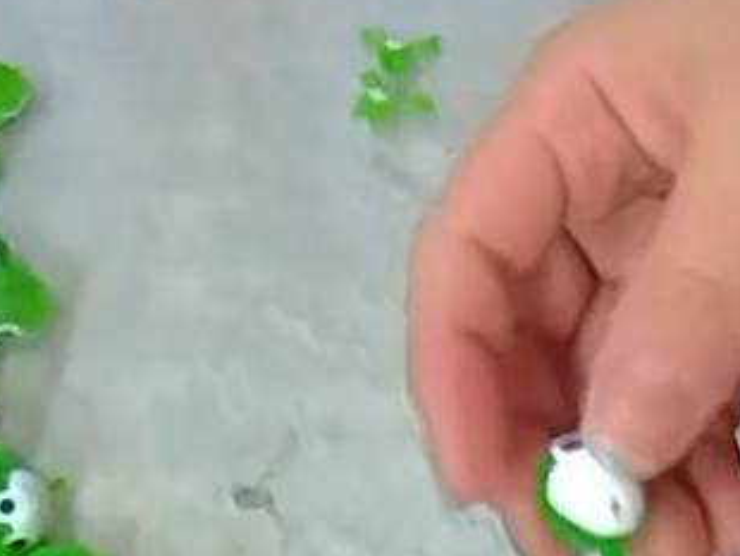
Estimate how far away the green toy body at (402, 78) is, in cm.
38.1
